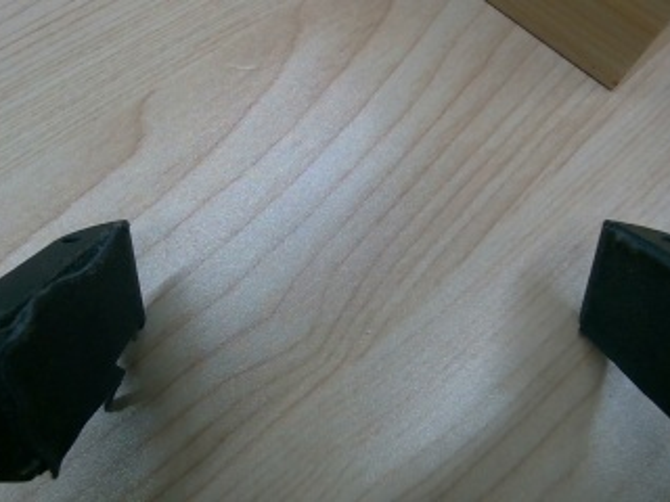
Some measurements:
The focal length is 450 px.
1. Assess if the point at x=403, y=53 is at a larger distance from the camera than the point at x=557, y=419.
Yep.
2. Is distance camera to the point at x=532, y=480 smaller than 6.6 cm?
Nope.
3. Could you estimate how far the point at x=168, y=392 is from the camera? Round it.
~9 cm.
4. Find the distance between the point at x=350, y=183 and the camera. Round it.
~11 cm.
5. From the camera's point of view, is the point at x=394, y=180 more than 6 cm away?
Yep.
